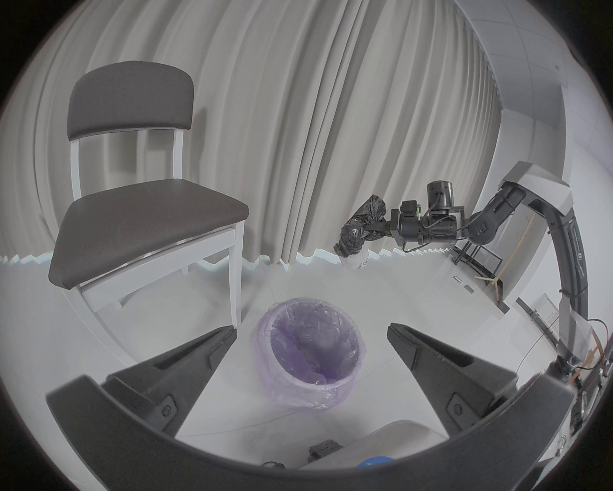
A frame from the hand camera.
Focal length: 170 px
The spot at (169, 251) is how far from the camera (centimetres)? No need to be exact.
23 centimetres.
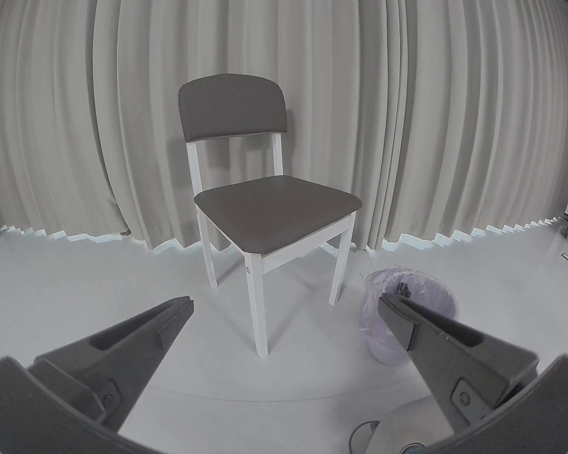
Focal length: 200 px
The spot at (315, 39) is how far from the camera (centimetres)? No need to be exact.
59 centimetres.
